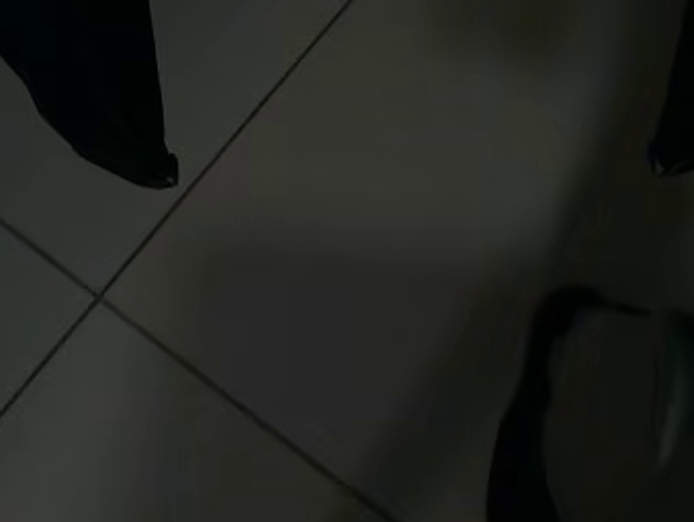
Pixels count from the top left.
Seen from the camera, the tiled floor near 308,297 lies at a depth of 61 cm.
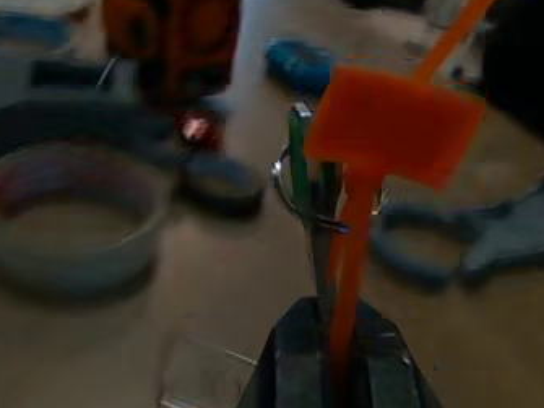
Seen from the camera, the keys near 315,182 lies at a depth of 10 cm.
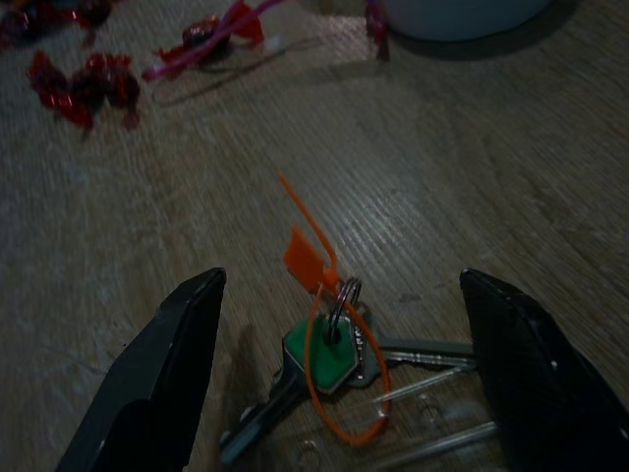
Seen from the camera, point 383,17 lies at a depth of 17 cm.
